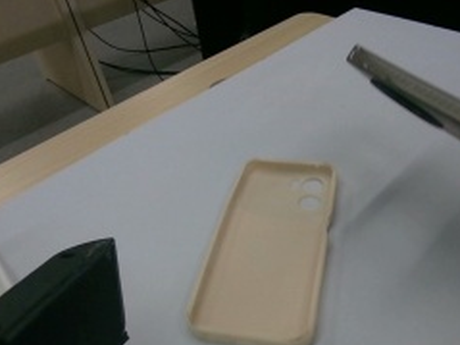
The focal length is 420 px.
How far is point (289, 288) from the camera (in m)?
0.283
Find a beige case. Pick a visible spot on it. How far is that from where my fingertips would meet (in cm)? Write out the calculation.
Where the fingertips would meet: pixel (314, 253), depth: about 11.4 cm
Beige case: pixel (255, 303), depth: about 27.6 cm
Ahead = object depth - fingertip depth = 27.6 - 11.4 = 16.2 cm
Right of the fingertips: about -2.5 cm
Down from the fingertips: about 4.4 cm
Total distance = sqrt(ahead^2 + right^2 + down^2) = sqrt(16.2^2 + (-2.5)^2 + 4.4^2) = 17.0 cm
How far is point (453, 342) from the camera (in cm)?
25.0
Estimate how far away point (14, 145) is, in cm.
161.0
